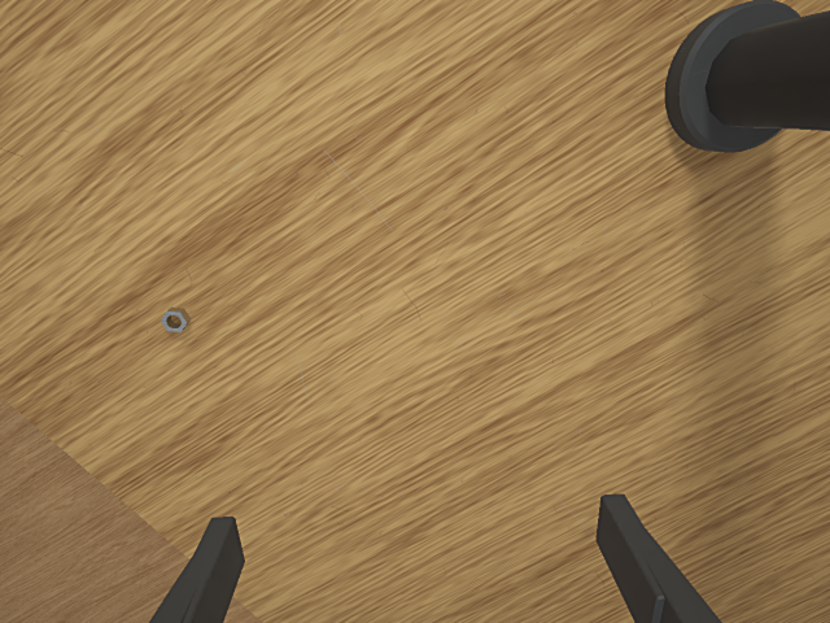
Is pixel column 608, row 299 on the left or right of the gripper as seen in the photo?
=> right
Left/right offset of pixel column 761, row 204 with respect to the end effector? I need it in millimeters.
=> right: 268
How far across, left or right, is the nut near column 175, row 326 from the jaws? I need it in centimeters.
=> left: 17.2
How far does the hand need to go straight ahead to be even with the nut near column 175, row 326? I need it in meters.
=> 0.219
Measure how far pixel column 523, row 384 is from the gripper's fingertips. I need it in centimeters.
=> 26.9
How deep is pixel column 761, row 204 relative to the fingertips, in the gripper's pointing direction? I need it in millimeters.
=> 244
